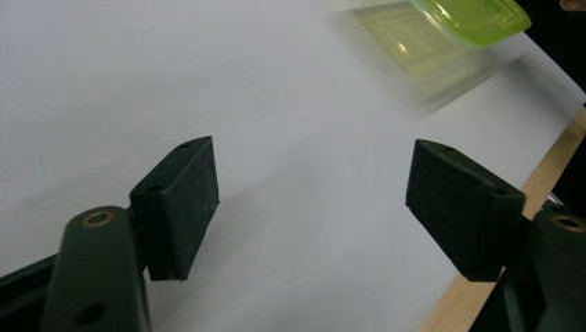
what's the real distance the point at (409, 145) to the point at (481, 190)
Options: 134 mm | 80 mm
134 mm
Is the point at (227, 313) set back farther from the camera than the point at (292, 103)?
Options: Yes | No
No
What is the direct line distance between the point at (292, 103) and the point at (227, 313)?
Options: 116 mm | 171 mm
116 mm
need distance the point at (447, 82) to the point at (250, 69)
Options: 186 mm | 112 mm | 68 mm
186 mm
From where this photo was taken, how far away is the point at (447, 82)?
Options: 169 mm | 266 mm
266 mm
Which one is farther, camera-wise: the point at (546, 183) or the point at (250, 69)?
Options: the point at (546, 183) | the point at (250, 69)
the point at (546, 183)
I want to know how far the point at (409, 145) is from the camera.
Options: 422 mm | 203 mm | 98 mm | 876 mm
203 mm
